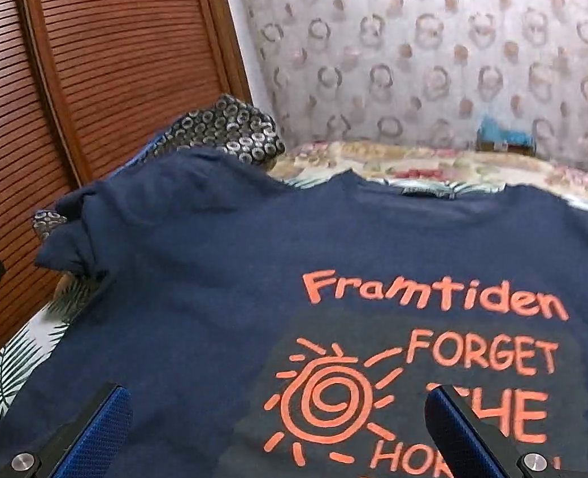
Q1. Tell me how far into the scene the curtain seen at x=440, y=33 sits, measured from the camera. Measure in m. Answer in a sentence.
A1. That's 1.54 meters.

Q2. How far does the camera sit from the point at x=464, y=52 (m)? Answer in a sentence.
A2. I'd estimate 1.54 meters.

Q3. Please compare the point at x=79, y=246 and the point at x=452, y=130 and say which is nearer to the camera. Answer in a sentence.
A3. The point at x=79, y=246 is nearer.

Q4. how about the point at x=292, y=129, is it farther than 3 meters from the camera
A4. No.

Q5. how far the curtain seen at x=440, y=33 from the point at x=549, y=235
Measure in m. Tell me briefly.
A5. Close to 1.79 meters.

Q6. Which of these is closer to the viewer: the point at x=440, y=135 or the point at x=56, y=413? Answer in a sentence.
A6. The point at x=56, y=413 is in front.

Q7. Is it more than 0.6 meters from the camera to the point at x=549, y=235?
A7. No.

